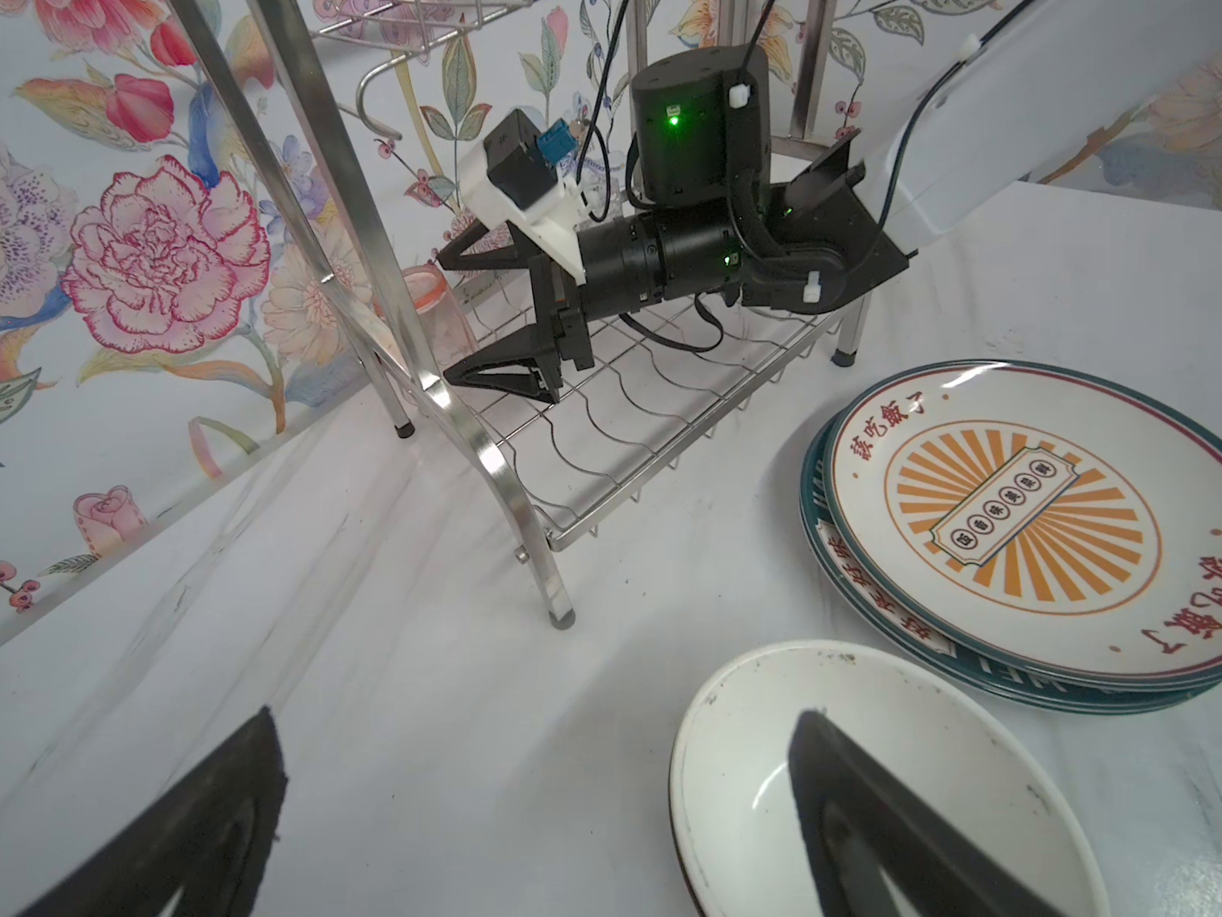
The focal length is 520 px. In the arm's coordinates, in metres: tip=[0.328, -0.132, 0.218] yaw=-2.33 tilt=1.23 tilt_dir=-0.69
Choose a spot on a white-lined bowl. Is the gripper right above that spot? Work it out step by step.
White-lined bowl: at (749, 761)
Spot straight below the gripper: (620, 887)
Error right in the image ≈ 0.062 m
Error up in the image ≈ 0.031 m
Image right, in the arm's axes = (cos(yaw), sin(yaw)) = (cos(-2.33), sin(-2.33)) = (-0.688, -0.725)
Image up, in the arm's axes = (-sin(yaw), cos(yaw)) = (0.725, -0.688)
Move = error right * image right + error up * image up = 0.062 * (-0.688, -0.725) + 0.031 * (0.725, -0.688) = (-0.020, -0.066) m
Target = tip + move = (0.328, -0.132) + (-0.020, -0.066) = (0.308, -0.198) m
Distance to move = sqrt((-0.020)^2 + (-0.066)^2) = 0.069 m
Lined up (within 0.02 m)? 0.069 >= 0.02, so no
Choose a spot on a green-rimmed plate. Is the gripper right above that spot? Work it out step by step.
Green-rimmed plate: at (837, 560)
Spot straight below the gripper: (620, 887)
Error right in the image ≈ 0.143 m
Error up in the image ≈ 0.131 m
Image right, in the arm's axes = (cos(yaw), sin(yaw)) = (cos(-2.33), sin(-2.33)) = (-0.688, -0.725)
Image up, in the arm's axes = (-sin(yaw), cos(yaw)) = (0.725, -0.688)
Move = error right * image right + error up * image up = 0.143 * (-0.688, -0.725) + 0.131 * (0.725, -0.688) = (-0.003, -0.194) m
Target = tip + move = (0.328, -0.132) + (-0.003, -0.194) = (0.325, -0.326) m
Distance to move = sqrt((-0.003)^2 + (-0.194)^2) = 0.194 m
Lined up (within 0.02 m)? 0.194 >= 0.02, so no
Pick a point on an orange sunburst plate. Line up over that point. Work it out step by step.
Orange sunburst plate: at (1030, 513)
Spot straight below the gripper: (620, 887)
Error right in the image ≈ 0.254 m
Error up in the image ≈ 0.148 m
Image right, in the arm's axes = (cos(yaw), sin(yaw)) = (cos(-2.33), sin(-2.33)) = (-0.688, -0.725)
Image up, in the arm's axes = (-sin(yaw), cos(yaw)) = (0.725, -0.688)
Move = error right * image right + error up * image up = 0.254 * (-0.688, -0.725) + 0.148 * (0.725, -0.688) = (-0.067, -0.286) m
Target = tip + move = (0.328, -0.132) + (-0.067, -0.286) = (0.261, -0.418) m
Distance to move = sqrt((-0.067)^2 + (-0.286)^2) = 0.294 m
Lined up before moving (within 0.02 m)? 0.294 >= 0.02, so no
